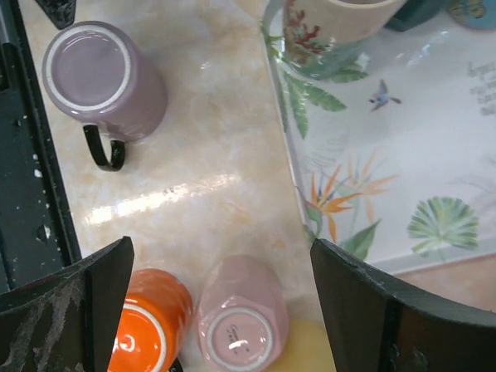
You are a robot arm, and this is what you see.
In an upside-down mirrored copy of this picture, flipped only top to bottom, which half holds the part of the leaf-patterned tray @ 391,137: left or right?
right

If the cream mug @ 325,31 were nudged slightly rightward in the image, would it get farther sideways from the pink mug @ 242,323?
yes

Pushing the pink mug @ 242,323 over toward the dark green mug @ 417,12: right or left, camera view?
right

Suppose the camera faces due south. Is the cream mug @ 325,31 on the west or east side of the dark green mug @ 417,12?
east

